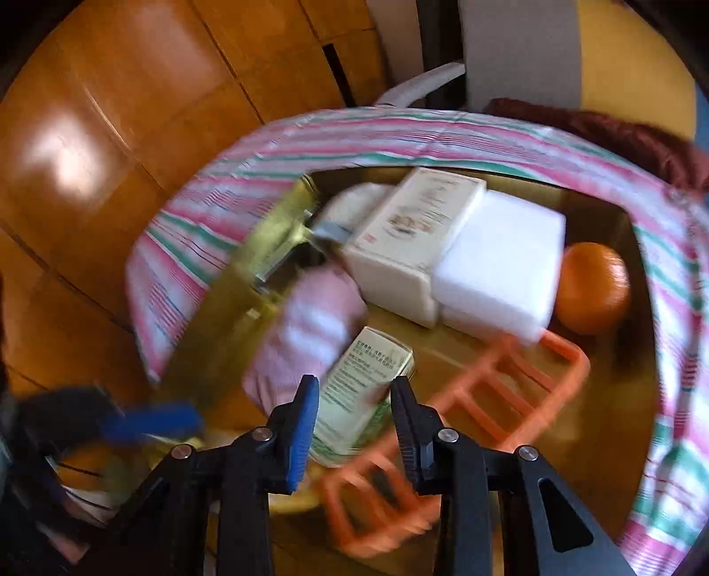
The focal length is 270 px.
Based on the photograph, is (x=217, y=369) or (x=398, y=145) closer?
(x=217, y=369)

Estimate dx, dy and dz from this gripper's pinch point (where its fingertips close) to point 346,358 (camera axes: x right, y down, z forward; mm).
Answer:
(-4, -13, 4)

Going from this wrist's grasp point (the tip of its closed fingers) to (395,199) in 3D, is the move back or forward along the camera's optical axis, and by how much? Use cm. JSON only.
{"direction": "forward", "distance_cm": 2.4}

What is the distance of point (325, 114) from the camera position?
44.5 cm

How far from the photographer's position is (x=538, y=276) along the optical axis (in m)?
0.109

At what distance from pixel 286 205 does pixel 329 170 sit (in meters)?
0.047

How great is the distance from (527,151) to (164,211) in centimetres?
68.4

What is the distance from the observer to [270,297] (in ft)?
0.705

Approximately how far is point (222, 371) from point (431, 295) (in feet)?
0.547

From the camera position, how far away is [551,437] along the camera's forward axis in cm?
10.3

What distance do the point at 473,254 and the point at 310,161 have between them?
303 millimetres

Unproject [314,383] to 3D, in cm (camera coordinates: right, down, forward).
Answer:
(-1.6, 3.0, 10.9)

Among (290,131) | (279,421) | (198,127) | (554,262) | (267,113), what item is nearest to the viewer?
(279,421)

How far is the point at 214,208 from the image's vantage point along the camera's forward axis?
36.2cm

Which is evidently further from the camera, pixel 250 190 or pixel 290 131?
pixel 290 131

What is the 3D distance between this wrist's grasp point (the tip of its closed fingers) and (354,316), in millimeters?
39

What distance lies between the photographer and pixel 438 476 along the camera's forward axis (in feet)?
0.205

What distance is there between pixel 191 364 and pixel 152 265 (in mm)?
302

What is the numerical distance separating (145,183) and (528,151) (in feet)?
2.702

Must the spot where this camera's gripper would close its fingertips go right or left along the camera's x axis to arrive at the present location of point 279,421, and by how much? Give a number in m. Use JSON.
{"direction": "left", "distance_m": 0.025}

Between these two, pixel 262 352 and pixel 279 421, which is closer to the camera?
pixel 279 421

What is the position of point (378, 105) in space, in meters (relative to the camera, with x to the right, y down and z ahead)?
(0.055, -0.434, 0.456)

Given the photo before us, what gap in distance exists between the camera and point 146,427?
91 millimetres

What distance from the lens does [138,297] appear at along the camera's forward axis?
0.325m

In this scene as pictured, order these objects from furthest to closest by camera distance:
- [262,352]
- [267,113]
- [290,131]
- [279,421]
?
1. [267,113]
2. [290,131]
3. [262,352]
4. [279,421]

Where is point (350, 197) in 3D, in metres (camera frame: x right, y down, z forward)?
(-0.002, -0.080, 0.182)

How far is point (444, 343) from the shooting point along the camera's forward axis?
0.147m
